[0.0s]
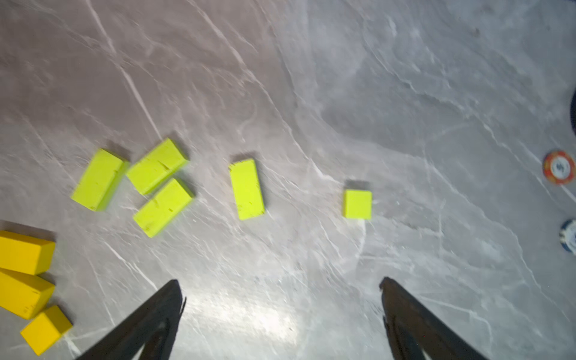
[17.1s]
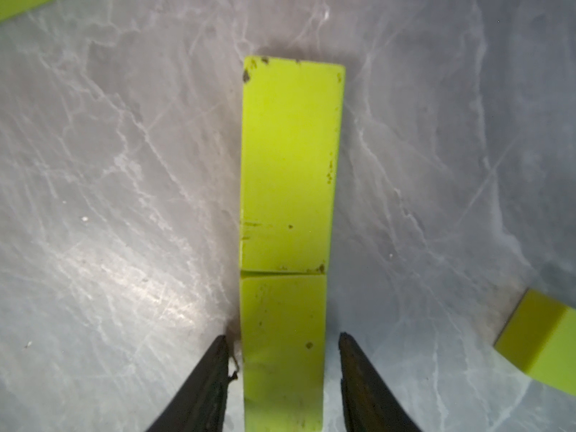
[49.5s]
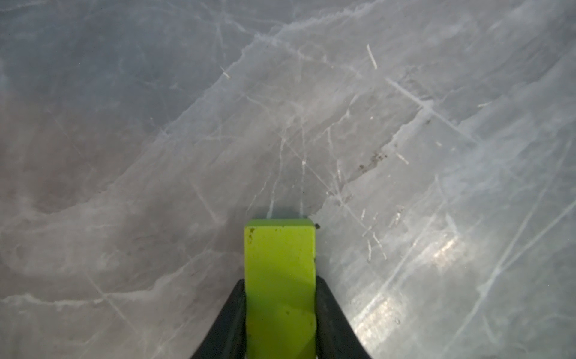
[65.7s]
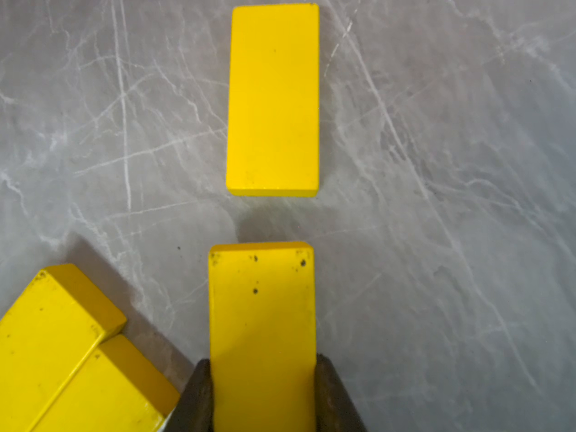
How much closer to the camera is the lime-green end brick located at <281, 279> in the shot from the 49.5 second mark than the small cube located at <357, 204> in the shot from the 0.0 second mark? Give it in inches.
5.9
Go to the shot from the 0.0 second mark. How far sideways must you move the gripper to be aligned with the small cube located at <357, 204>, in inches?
right by 3.4
